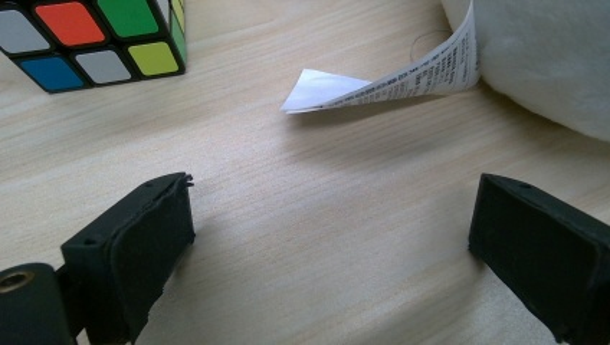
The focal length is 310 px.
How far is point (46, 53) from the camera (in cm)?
11.0
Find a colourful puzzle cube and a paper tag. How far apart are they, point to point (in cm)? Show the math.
Colourful puzzle cube: pixel (81, 43), depth ~ 10.8 cm
Paper tag: pixel (443, 74), depth ~ 10.7 cm
Offset across the image ~ 12.7 cm
Depth offset = 10.8 - 10.7 = 0.1 cm
Distance = sqrt(offset across the image**2 + depth offset**2) = sqrt(12.7**2 + 0.1**2) = 12.7 cm
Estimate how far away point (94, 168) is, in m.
0.110
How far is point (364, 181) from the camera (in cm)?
10.9
